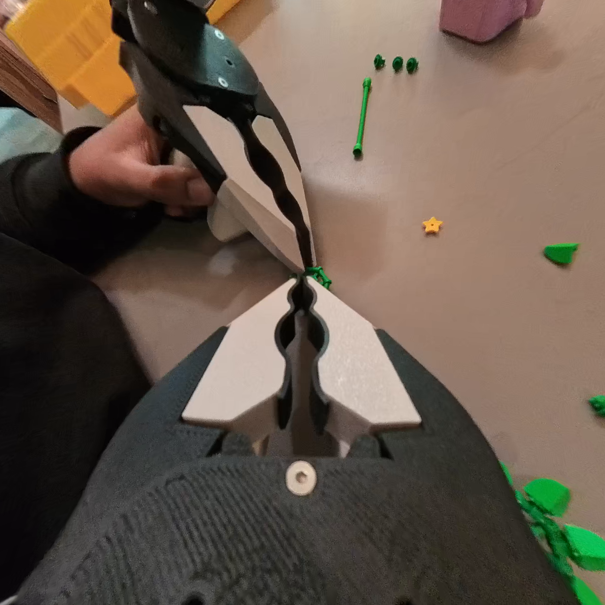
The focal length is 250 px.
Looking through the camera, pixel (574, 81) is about 145 mm away.
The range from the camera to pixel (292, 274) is 163 mm.
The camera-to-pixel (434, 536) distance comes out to 43 mm.
